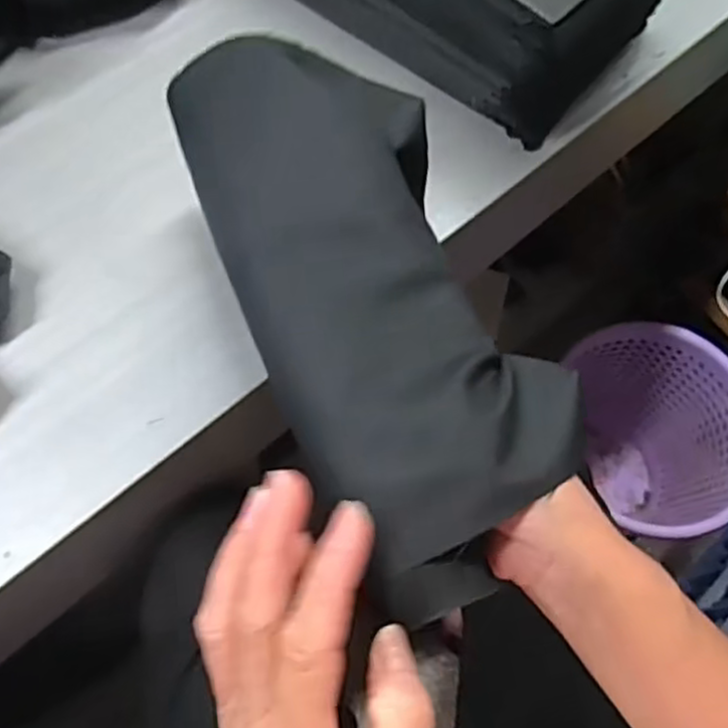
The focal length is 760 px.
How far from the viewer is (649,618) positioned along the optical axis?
33.5 centimetres

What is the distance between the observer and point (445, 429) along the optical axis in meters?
0.334

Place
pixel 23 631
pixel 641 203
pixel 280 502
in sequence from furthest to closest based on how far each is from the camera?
pixel 641 203 → pixel 23 631 → pixel 280 502

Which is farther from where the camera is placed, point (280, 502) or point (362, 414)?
point (362, 414)

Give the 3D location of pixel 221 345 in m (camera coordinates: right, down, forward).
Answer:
(-0.089, -0.012, 0.474)

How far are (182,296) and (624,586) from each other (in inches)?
12.30

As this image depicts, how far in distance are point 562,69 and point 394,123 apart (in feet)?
0.393

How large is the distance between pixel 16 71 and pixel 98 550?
13.70 inches

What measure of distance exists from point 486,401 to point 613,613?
0.110 meters

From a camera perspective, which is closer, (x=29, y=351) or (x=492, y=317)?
(x=29, y=351)

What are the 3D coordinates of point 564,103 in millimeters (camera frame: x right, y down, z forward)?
(138, -179, 520)

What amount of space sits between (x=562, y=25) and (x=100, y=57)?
325mm

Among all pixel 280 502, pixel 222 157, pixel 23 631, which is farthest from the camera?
pixel 23 631

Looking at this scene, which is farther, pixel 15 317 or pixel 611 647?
pixel 15 317

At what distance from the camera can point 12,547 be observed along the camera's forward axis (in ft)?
1.373

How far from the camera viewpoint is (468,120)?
537 mm

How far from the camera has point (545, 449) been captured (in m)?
0.342

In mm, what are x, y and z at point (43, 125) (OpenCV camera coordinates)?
(-222, -166, 526)

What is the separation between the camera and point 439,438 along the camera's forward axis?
13.09 inches

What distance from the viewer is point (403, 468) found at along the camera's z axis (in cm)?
32.6

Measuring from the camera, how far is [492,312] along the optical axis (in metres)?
1.039

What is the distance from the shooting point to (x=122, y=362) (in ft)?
1.544

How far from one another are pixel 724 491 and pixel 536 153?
0.682 meters
